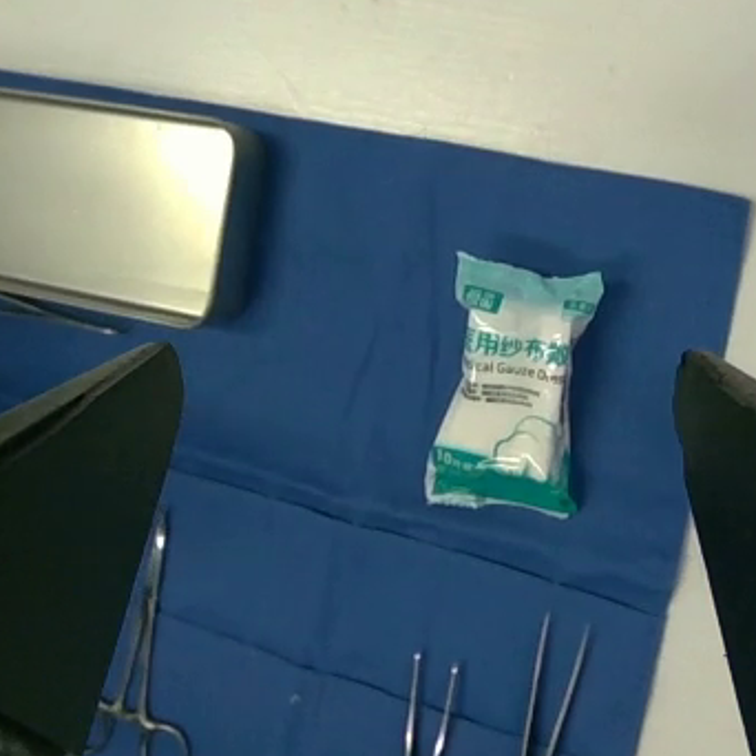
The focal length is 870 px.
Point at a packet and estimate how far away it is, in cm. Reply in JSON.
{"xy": [502, 441], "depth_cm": 32.8}
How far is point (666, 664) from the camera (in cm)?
33.5
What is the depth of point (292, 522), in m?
0.375
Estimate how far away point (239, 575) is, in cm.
38.2
